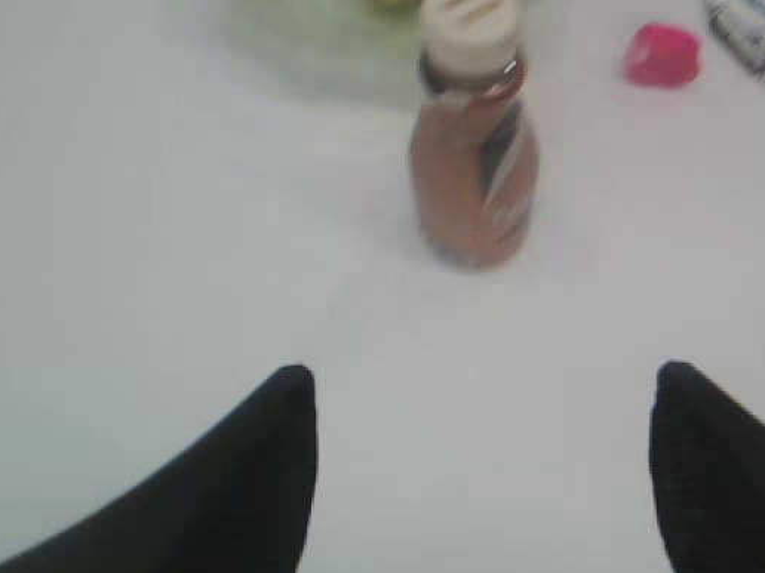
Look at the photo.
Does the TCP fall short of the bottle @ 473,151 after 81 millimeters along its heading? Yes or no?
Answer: Yes.
